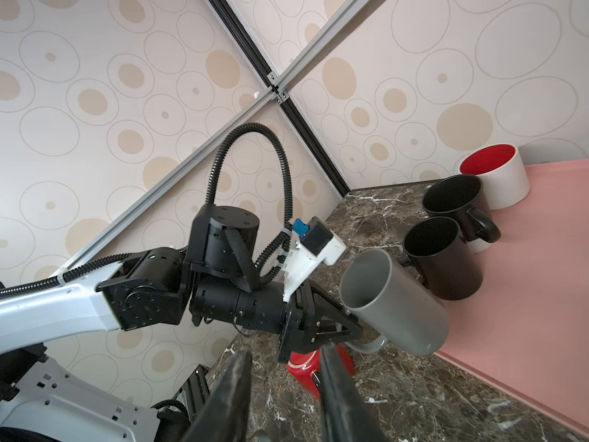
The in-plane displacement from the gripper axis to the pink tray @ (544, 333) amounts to 0.306 metres to the right and 0.155 metres down.
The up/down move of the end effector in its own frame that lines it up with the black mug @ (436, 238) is 0.121 metres down.
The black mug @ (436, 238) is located 0.398 metres from the end effector's fingertips.
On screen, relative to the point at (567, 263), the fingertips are lower.
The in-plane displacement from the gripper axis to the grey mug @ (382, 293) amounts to 0.104 metres to the right and 0.094 metres down.
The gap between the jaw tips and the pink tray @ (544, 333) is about 0.369 metres.
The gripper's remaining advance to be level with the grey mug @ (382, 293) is 0.135 metres.
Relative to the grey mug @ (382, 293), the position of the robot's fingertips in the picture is lower.
